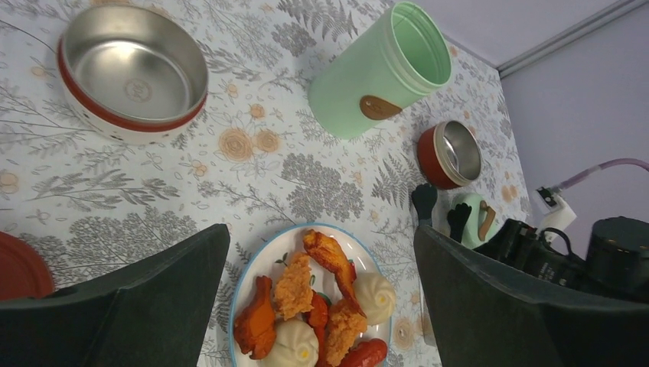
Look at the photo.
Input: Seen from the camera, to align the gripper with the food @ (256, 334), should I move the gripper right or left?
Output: left
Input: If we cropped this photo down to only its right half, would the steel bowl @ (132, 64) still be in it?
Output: no
